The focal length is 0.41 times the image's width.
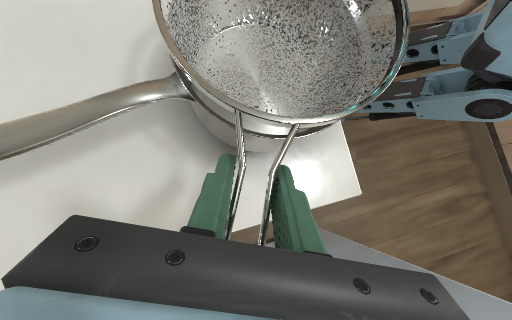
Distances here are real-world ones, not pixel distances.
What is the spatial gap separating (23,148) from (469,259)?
192.9 cm

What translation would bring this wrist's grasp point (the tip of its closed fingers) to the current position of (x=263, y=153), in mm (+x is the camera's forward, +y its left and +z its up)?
(116, -11, 16)

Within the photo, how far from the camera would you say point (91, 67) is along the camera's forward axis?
25.2 centimetres

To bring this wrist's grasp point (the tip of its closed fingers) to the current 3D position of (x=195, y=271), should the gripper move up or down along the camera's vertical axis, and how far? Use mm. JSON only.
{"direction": "down", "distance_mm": 19}

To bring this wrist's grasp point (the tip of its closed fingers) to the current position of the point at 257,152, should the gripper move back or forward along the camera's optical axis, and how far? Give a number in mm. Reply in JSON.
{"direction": "forward", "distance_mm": 116}

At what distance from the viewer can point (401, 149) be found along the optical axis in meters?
1.339

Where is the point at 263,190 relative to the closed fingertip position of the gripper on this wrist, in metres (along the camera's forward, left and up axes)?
(0.110, -0.011, -0.028)

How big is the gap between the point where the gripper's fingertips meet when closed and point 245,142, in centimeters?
7.2

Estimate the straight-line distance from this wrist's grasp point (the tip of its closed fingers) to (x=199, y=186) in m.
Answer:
0.120

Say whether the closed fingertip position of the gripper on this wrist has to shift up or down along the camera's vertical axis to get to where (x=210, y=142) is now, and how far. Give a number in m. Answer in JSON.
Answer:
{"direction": "up", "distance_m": 0.029}

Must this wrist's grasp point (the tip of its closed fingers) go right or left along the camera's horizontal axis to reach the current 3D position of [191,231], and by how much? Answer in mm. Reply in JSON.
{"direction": "left", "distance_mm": 20}

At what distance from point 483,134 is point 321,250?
6.094ft

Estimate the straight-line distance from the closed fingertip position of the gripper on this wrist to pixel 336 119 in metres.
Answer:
0.064

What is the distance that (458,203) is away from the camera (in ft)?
4.425

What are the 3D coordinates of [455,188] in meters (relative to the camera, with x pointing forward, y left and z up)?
(1.360, -1.226, -0.175)

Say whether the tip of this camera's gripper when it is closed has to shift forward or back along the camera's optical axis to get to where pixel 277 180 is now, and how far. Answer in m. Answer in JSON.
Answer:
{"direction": "back", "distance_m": 0.019}

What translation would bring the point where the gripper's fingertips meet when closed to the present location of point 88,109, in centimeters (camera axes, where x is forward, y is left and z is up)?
(1.0, 12.1, 4.5)

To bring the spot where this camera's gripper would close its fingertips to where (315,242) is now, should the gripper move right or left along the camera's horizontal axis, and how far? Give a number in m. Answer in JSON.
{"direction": "right", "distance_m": 0.026}

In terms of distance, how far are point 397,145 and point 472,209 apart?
614mm

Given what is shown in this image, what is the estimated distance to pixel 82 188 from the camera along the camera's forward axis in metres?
0.234
